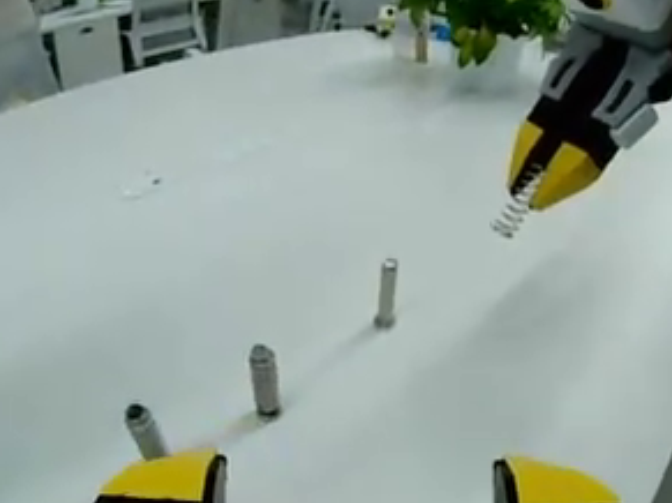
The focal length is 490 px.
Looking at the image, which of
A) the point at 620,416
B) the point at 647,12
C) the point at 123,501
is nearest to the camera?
the point at 123,501

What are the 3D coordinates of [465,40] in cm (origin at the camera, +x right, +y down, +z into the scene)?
(22.9, -38.1, 79.8)

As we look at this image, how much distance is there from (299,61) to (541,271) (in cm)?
84.8

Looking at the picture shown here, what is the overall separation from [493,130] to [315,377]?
55.0 cm

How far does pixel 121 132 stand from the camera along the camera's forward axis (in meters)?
0.71

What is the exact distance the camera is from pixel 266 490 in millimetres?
257

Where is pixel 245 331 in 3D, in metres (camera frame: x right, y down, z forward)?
(-0.069, 0.061, 0.366)

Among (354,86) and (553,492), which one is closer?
(553,492)

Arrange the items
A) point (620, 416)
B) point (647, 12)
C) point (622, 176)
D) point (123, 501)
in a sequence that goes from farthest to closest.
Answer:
point (622, 176)
point (620, 416)
point (647, 12)
point (123, 501)

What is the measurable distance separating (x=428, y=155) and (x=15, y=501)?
0.59 m

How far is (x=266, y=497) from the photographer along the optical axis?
9.95 inches

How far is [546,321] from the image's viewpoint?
14.59 inches

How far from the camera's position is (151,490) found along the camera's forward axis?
85 millimetres

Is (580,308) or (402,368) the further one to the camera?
(580,308)

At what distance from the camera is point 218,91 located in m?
0.88

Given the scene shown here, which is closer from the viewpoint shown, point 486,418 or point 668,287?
point 486,418

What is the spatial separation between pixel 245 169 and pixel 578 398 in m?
0.45

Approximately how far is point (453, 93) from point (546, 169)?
654 millimetres

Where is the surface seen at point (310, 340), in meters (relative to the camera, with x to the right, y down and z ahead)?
(-0.019, 0.066, 0.359)

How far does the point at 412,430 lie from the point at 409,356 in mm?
65

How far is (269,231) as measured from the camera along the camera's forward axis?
478mm

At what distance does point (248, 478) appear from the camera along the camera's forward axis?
0.26 metres

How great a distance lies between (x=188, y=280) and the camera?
1.360ft
